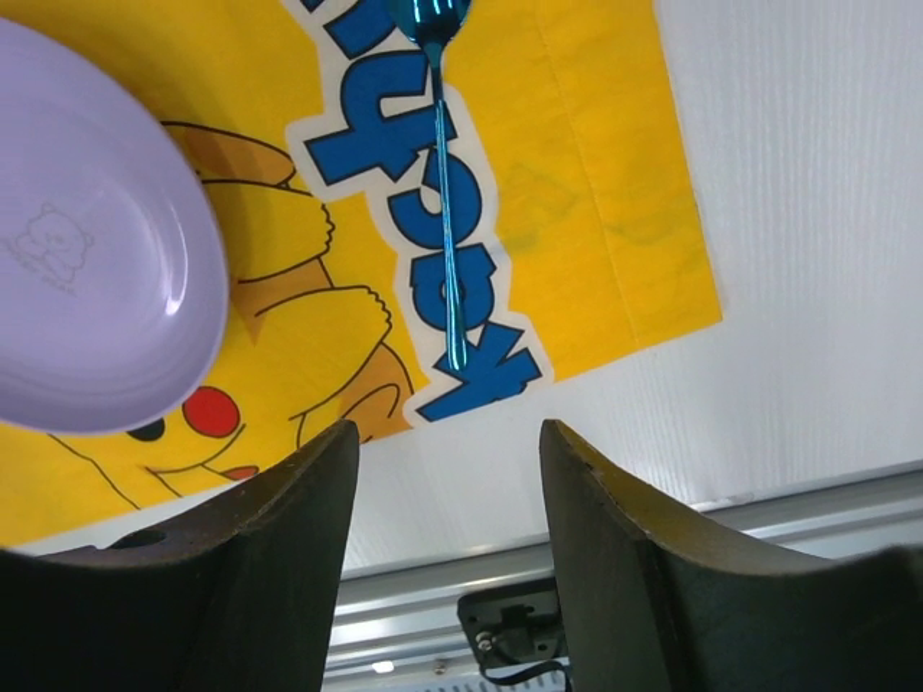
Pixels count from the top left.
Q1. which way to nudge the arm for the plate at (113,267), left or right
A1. left

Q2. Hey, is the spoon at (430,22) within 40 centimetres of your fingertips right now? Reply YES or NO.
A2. YES

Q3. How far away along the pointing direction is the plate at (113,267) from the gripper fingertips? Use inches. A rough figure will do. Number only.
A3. 5

